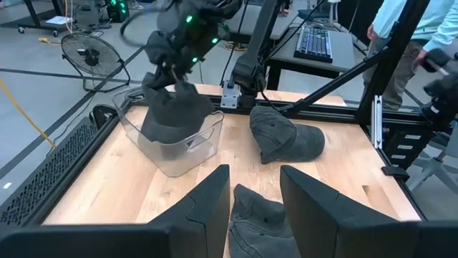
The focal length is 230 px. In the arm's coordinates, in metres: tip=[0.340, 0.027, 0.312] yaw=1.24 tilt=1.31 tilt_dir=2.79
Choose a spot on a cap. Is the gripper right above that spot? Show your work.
Cap: pixel (173, 110)
Going straight down, the gripper lands: below the picture
Error right in the picture ≈ -0.114 m
Error up in the picture ≈ 0.316 m
Picture right, in the arm's axes = (cos(yaw), sin(yaw)) = (cos(1.24), sin(1.24)) = (0.325, 0.946)
Picture up, in the arm's axes = (-sin(yaw), cos(yaw)) = (-0.946, 0.325)
Move = error right * picture right + error up * picture up = -0.114 * (0.325, 0.946) + 0.316 * (-0.946, 0.325) = (-0.336, -0.005) m
New position = tip + move = (0.340, 0.027) + (-0.336, -0.005) = (0.004, 0.022) m
Length of the move = sqrt((-0.336)^2 + (-0.005)^2) = 0.336 m
Lined up (within 0.02 m)? 0.336 >= 0.02, so no
